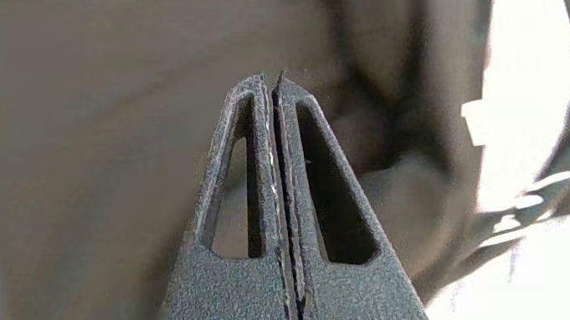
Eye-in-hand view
Between point (x=36, y=89) and point (x=485, y=298), what's closest to the camera? Tell me briefly.
Answer:
Going with point (x=36, y=89).
What distance is point (x=316, y=21) from the camera at? In centimetres, please. Tell me briefly.
Answer:
Roughly 23.8 centimetres.
How far away does point (x=535, y=257) sit from the point where this was shot? In centimetres, please. Tell me briefly.
Answer:
Approximately 39.3 centimetres.
I'm wondering how far point (x=233, y=15) is from point (x=316, y=21). In centimetres, please. Tell me briefly.
Answer:
approx 4.2 centimetres
Is point (x=233, y=15) located more distant from the camera compared to point (x=84, y=7)? (Y/N)
Answer:
Y
How far are point (x=36, y=89) and point (x=103, y=251) from each other? In centimetres, please. Tell me briefly.
Answer:
6.1 centimetres
Point (x=103, y=251) is how far from the camera? In centimetres, please. Tell me briefly.
Answer:
Roughly 19.0 centimetres from the viewpoint.
How far is point (x=84, y=7) from point (x=535, y=257)? In centimetres, please. Tell me briefly.
Answer:
Estimated: 34.0 centimetres.
